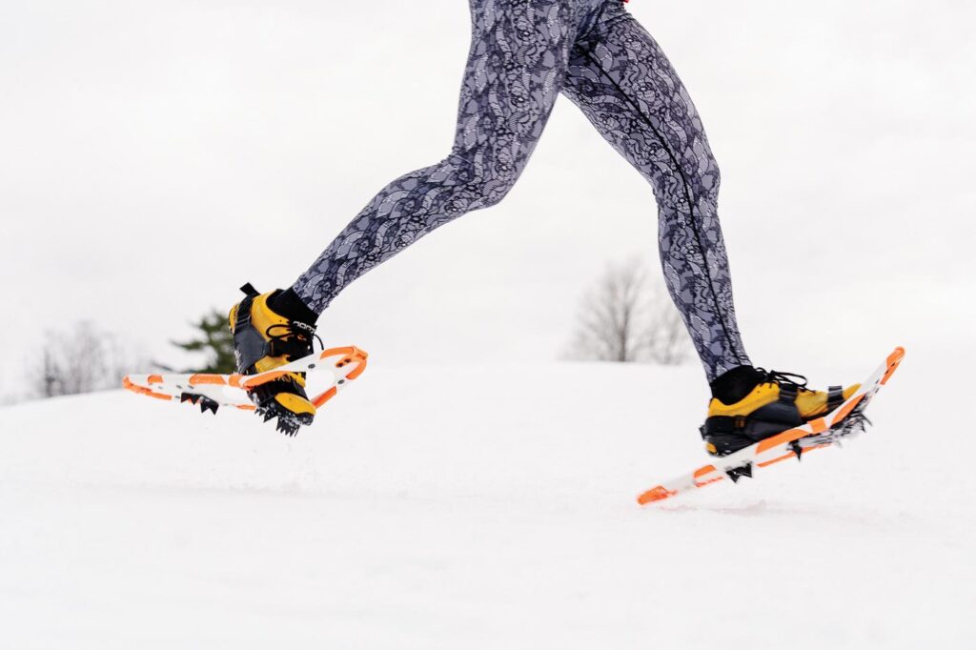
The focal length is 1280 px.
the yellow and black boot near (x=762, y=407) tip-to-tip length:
27 cm
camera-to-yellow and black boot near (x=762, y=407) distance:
220 cm
